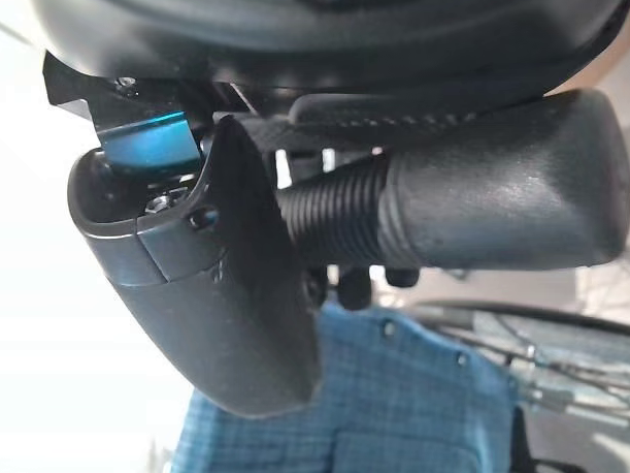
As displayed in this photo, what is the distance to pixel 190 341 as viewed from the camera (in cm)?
6.8

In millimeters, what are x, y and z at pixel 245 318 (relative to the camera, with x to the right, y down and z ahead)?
(-15, 17, 66)

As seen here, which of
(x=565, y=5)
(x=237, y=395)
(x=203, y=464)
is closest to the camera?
(x=565, y=5)

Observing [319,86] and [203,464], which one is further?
[203,464]

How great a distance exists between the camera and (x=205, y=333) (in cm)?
6.7

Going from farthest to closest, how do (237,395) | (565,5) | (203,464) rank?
(203,464) > (237,395) > (565,5)

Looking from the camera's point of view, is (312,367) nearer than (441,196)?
No

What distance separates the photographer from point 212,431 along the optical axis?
0.437ft

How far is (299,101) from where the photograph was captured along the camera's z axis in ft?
0.188

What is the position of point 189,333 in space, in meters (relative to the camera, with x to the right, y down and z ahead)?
(-0.027, 0.021, 0.067)

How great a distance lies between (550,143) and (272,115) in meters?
0.049

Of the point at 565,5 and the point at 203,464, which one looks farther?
the point at 203,464

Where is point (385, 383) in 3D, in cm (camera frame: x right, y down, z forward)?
(4.9, 10.3, 22.0)

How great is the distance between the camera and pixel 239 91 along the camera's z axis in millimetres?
56

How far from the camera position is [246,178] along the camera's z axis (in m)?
0.064

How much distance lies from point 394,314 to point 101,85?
0.747 feet

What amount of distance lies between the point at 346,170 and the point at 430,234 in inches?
1.06

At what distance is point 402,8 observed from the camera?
44mm

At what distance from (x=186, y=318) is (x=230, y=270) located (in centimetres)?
1.5

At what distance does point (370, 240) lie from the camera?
73 mm

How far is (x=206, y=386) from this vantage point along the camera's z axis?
0.077m

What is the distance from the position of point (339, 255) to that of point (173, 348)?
0.044 metres
